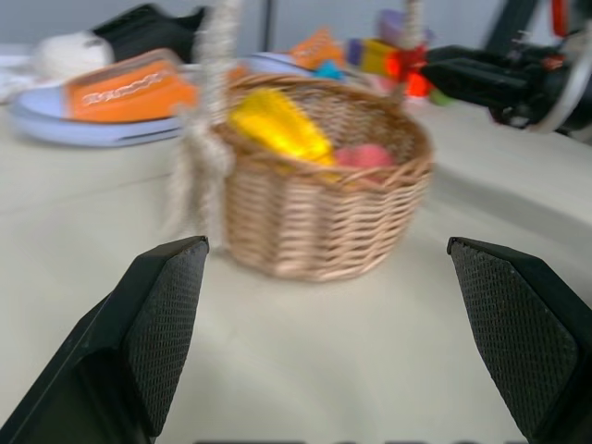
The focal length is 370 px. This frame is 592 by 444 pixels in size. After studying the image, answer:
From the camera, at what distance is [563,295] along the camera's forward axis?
0.065 metres

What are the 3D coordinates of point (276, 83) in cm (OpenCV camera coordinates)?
(-2.0, -13.9, 35.8)

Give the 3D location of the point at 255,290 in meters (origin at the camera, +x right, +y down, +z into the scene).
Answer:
(-0.030, 0.048, 0.265)

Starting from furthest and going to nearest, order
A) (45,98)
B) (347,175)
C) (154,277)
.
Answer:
(45,98)
(347,175)
(154,277)

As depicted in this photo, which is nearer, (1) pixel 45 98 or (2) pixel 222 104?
(2) pixel 222 104

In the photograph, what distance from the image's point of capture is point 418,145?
30.6 cm

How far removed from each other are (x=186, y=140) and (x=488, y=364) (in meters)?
0.221

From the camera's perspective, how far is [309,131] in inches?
11.71

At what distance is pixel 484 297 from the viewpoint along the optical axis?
8.4cm

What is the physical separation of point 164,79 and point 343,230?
0.317 meters

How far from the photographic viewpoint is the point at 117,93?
401 mm

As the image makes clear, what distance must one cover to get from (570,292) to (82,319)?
0.284 feet

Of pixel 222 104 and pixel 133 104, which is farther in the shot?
pixel 133 104

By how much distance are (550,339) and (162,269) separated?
7.2cm

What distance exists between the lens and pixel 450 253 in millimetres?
105

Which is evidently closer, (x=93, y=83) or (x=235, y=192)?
(x=235, y=192)

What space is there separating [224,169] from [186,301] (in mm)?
163

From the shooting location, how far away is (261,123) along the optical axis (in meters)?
0.290

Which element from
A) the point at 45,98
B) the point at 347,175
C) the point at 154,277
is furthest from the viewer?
the point at 45,98

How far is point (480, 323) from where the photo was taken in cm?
8.7

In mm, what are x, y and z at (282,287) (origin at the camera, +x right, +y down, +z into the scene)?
(-10, 47, 272)

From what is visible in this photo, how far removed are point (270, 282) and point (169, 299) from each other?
0.202m

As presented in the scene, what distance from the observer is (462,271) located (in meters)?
0.096
